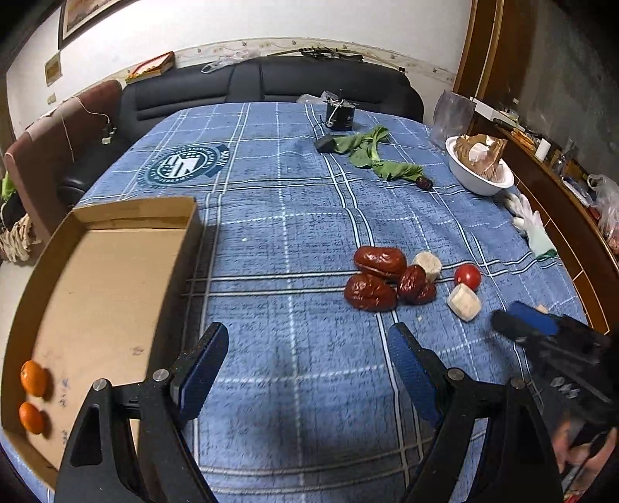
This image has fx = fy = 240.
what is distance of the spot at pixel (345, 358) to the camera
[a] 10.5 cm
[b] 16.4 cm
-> [b] 16.4 cm
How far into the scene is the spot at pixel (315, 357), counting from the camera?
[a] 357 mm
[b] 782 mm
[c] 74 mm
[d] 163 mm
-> [d] 163 mm
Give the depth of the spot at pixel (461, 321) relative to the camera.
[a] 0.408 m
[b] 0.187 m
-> [b] 0.187 m
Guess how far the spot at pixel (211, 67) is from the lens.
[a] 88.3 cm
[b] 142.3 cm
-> [a] 88.3 cm
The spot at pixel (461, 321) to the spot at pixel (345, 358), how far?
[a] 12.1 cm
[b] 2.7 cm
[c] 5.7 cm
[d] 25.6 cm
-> [a] 12.1 cm
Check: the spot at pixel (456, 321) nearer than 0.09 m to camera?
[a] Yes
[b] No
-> [b] No
